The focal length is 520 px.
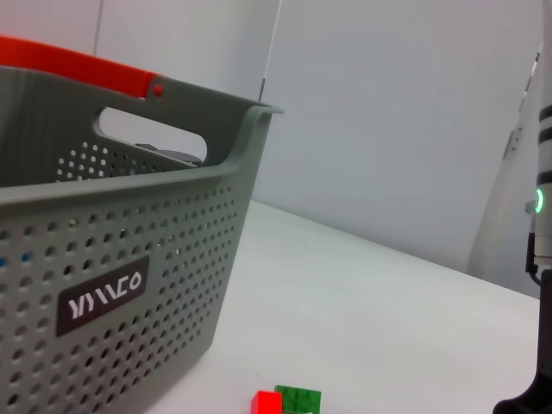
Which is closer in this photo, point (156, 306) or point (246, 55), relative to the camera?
point (156, 306)

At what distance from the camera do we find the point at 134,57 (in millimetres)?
585

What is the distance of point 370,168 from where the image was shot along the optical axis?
2.721 ft

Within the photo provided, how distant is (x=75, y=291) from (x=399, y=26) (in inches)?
27.40

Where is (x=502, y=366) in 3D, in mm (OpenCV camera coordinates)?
(218, 147, 501)

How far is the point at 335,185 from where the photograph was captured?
0.851m

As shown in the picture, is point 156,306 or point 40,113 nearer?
point 156,306

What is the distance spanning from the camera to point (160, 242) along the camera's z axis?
10.70 inches

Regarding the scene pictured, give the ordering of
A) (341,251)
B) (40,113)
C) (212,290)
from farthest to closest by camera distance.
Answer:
(341,251), (40,113), (212,290)

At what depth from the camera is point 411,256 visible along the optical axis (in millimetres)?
785

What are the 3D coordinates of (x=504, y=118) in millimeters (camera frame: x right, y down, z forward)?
(334, -132, 761)

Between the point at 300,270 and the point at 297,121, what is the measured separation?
320 mm

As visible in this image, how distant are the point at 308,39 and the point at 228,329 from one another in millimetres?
543

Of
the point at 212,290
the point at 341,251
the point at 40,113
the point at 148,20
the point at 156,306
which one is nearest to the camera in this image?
the point at 156,306

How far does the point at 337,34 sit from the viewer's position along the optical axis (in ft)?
2.669

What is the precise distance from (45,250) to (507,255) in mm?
758

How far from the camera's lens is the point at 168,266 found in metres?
0.283

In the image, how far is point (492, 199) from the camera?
0.794m

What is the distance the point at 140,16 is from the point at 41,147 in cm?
20.1

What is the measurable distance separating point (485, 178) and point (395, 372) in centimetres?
44.0

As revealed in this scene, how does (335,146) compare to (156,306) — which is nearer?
(156,306)

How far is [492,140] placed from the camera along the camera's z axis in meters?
0.769

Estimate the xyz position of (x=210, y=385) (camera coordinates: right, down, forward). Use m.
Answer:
(-0.042, 0.121, 0.363)
